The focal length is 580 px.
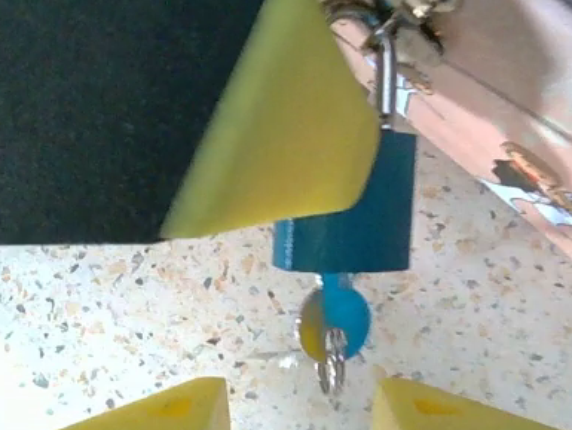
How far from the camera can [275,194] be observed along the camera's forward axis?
7.7 cm

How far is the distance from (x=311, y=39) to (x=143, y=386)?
0.385ft

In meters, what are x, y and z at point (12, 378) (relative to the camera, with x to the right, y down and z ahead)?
(-0.074, 0.044, 0.160)

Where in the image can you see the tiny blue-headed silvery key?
(332, 325)

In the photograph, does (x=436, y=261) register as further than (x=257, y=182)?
Yes

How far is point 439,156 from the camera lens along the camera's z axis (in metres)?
0.157

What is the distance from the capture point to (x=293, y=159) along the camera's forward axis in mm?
77

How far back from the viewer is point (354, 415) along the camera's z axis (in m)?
0.149

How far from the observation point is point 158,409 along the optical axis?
0.080m

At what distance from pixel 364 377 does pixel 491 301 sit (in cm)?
3.8

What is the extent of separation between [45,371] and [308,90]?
0.410 ft

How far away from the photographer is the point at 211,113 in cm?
6.4

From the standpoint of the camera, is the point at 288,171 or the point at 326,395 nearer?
the point at 288,171

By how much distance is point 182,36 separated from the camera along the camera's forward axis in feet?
0.192

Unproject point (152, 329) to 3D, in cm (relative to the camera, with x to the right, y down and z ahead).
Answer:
(-3.6, 3.1, 15.8)

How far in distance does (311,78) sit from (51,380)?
0.413ft

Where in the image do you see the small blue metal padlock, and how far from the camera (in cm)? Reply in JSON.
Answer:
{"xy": [343, 217], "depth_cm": 9.8}

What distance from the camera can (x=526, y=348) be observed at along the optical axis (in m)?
0.147

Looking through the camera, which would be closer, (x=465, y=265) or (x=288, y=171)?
(x=288, y=171)
